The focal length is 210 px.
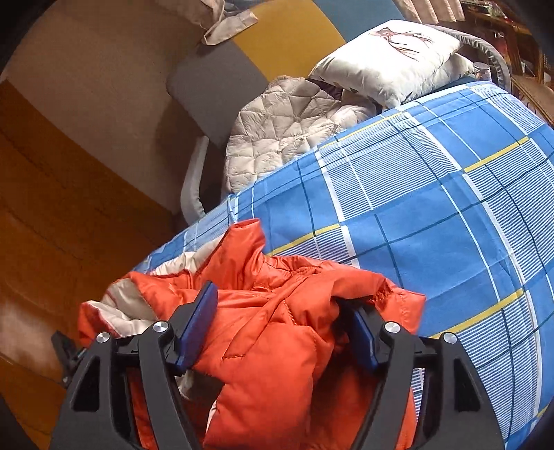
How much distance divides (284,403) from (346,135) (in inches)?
14.55

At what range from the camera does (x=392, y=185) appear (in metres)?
0.238

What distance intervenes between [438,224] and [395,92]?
40.5 cm

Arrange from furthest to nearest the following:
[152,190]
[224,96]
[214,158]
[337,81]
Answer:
[152,190] > [214,158] > [224,96] > [337,81]

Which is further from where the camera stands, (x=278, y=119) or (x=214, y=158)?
(x=214, y=158)

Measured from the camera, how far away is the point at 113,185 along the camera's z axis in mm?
1268

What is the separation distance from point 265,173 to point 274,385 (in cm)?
57.7

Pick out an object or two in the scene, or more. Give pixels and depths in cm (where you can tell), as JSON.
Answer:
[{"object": "beige quilted garment", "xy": [287, 128], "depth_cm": 68.0}, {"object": "blue checked sheet", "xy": [433, 208], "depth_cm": 19.3}, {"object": "jacket", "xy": [277, 350], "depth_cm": 7.6}, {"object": "white pillow", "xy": [391, 59]}]

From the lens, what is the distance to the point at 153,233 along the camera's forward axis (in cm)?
147.3

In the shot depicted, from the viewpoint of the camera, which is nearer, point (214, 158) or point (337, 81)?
point (337, 81)

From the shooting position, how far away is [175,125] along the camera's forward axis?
1.120 metres

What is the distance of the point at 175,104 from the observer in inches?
39.63

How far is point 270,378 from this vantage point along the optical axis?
6.7 centimetres

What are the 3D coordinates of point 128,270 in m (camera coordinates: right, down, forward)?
(-0.992, 0.265, 1.171)

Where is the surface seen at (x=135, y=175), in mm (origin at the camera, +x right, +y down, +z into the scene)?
(-1093, -433, 1364)

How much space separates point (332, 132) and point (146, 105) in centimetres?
119.3

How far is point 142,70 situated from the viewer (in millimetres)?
794

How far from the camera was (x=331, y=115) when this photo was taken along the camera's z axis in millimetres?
569
